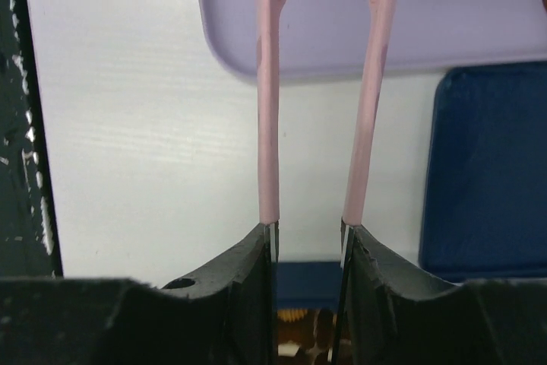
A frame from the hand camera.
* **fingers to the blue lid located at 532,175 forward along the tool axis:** 100 mm
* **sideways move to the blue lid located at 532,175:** right: 190 mm
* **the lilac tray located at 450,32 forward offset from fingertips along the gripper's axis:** 153 mm
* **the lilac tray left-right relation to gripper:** right
